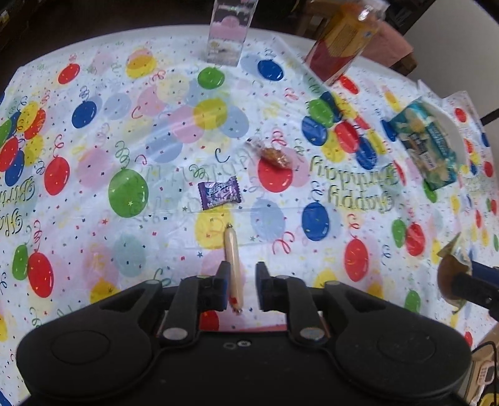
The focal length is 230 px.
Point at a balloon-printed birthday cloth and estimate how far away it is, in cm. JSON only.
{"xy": [113, 127], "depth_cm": 23.5}
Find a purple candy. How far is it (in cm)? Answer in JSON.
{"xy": [215, 193], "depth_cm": 23.6}
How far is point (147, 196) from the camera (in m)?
0.227
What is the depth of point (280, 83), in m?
0.307
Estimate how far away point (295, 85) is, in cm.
31.4
